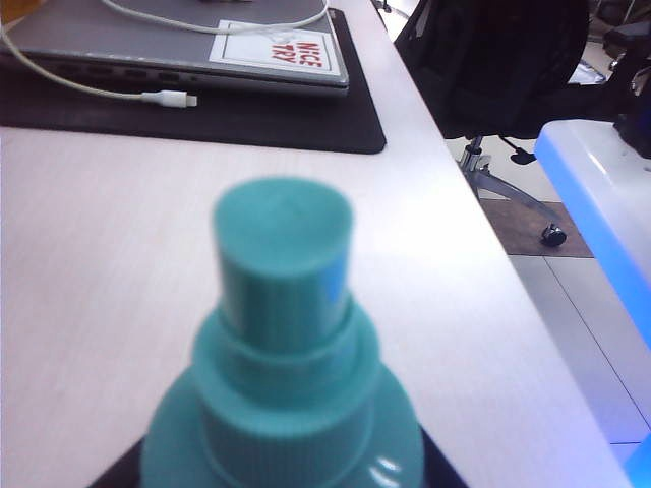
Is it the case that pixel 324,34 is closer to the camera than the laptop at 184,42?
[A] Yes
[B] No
B
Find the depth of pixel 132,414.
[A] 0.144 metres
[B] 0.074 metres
A
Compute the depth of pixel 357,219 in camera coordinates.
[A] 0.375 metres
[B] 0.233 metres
B
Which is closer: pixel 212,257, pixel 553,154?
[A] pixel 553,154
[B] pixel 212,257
B
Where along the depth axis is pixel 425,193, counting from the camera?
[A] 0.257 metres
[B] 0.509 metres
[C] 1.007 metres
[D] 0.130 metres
A
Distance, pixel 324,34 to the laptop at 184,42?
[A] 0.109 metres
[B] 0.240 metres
A
